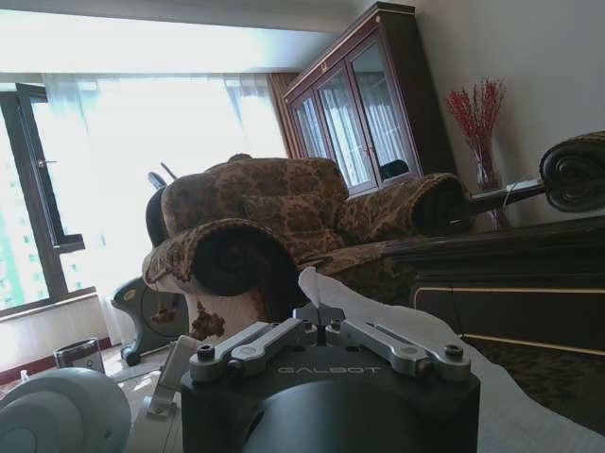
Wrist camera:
viewer distance to point (x=60, y=168): 305 cm.
point (x=55, y=422) depth estimate: 24 cm.
straight-line distance point (x=133, y=41) to point (x=55, y=422): 313 cm.
camera depth of point (x=102, y=339): 307 cm.
lens-to-point (x=462, y=153) distance: 275 cm.
distance point (x=138, y=58) to point (x=400, y=177): 234 cm.
